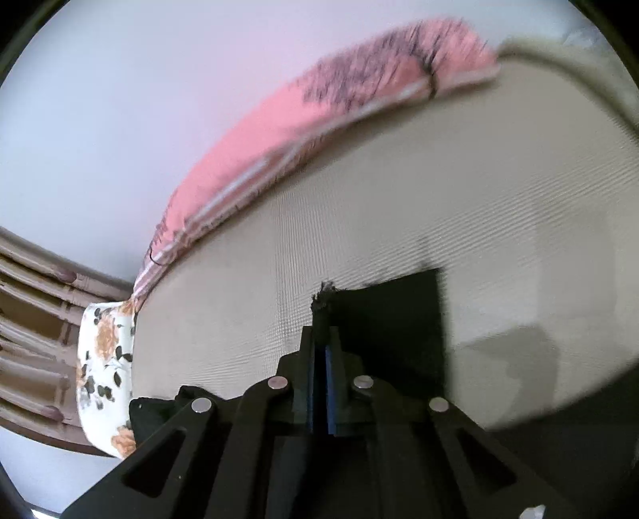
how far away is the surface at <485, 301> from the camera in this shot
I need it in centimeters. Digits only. 13.7
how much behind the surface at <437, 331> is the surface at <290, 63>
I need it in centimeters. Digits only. 14.3
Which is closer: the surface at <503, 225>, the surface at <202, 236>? surface at <503, 225>
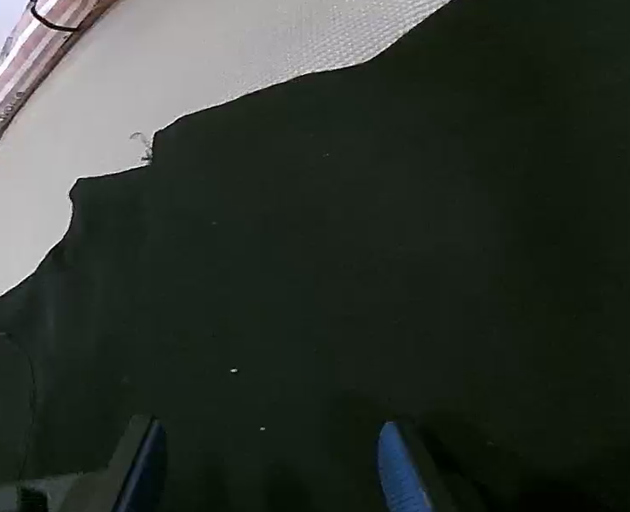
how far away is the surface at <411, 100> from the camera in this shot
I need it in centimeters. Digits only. 16.7
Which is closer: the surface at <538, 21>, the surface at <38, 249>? surface at <538, 21>
